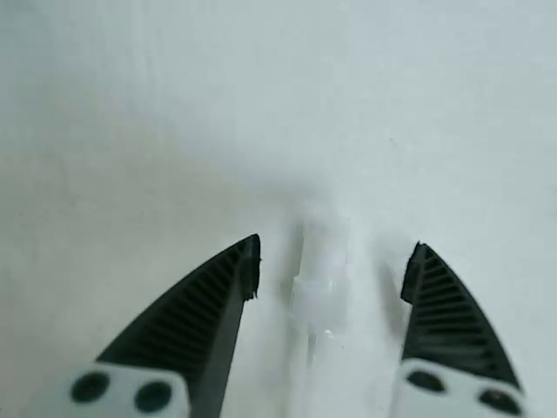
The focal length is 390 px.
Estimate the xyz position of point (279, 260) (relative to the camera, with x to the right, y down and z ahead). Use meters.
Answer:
(0.003, 0.024, 0.165)

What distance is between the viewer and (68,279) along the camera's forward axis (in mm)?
159

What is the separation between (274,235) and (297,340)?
0.151ft

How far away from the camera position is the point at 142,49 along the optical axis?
0.154 meters

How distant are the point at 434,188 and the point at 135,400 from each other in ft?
0.455

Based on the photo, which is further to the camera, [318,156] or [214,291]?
[318,156]

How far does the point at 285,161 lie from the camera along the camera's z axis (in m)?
0.161

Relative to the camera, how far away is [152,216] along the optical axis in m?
0.159

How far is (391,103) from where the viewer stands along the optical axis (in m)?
0.162

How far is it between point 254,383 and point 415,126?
0.127 m

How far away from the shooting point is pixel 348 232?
165mm

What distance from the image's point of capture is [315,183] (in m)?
0.163

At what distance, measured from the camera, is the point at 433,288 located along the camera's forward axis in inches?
4.19

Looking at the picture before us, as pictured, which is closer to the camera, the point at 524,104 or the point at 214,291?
the point at 214,291

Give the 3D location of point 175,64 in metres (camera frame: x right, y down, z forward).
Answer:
(-0.038, -0.055, 0.155)

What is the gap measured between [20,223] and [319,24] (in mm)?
141

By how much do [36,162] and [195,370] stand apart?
0.379 feet

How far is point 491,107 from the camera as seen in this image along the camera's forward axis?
0.540 feet

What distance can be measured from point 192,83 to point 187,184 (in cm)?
4.0

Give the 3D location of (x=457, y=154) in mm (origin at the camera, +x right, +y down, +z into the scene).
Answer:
(77, -21, 165)
